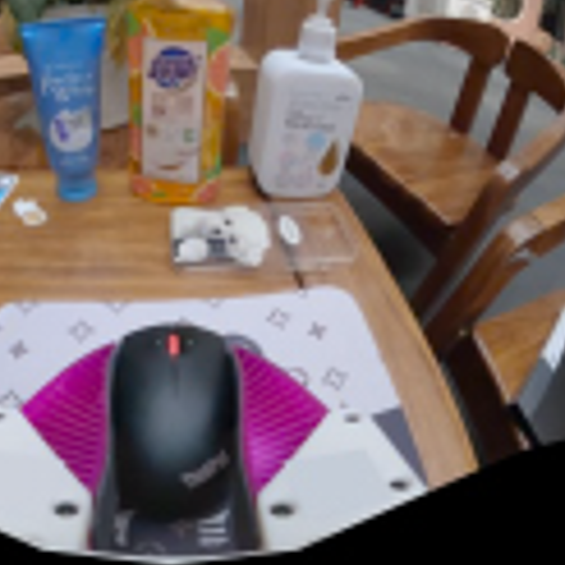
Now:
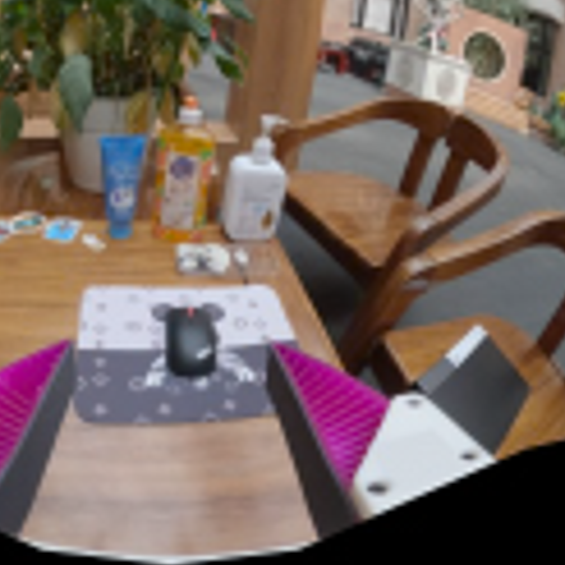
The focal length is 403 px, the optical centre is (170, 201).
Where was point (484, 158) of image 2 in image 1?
[552, 93]
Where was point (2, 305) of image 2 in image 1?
out of view
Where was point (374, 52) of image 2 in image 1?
out of view
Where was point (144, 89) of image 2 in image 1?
out of view
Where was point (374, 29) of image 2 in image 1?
out of view
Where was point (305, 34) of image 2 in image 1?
out of view
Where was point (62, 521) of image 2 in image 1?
out of view
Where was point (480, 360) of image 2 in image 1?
out of view
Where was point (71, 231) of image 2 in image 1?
out of view
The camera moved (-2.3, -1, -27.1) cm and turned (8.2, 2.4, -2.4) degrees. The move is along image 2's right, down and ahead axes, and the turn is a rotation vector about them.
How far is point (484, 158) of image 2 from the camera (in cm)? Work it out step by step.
In image 1: (552, 93)
Lens distortion: too large to triangulate
Estimated depth ≈ 97.1 cm
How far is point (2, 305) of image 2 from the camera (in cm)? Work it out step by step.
In image 1: out of view, so can't triangulate
Estimated depth ≈ 46.2 cm
